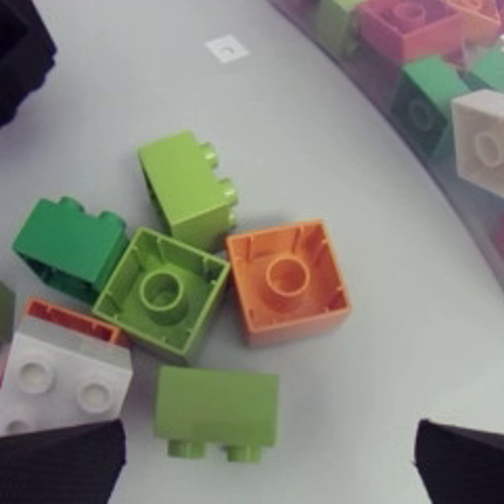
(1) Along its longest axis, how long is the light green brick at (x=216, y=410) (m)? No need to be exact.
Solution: 0.03 m
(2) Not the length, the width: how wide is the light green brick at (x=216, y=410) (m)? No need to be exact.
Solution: 0.02 m
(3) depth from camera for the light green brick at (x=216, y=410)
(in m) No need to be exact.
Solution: 0.12 m
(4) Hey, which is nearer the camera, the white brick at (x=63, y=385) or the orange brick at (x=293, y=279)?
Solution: The white brick
